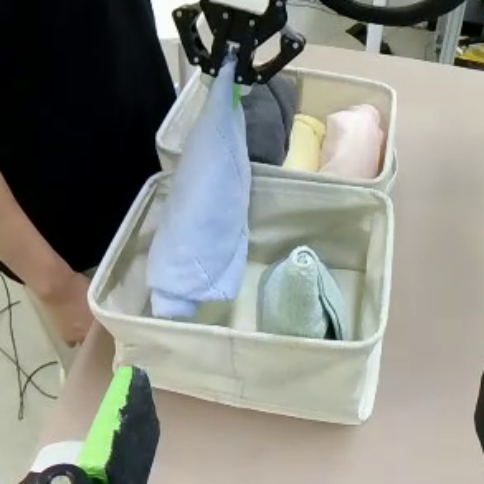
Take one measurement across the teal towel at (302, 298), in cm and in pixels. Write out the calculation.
Physical span ~ 8.0 cm
Edge pixels: (300, 335), (306, 246)
Apparent span = sqrt((306 - 300)**2 + (335 - 246)**2) = 89 px
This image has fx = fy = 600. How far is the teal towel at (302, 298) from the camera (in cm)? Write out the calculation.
Depth = focal length * physical span / apparent span = 600 * 8.0 / 89 = 53.9 cm
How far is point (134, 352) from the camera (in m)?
0.575
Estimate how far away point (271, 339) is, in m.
0.507
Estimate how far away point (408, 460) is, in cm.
56.6
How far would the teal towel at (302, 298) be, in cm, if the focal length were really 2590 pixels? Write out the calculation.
Depth = focal length * physical span / apparent span = 2590 * 8.0 / 89 = 232.8 cm
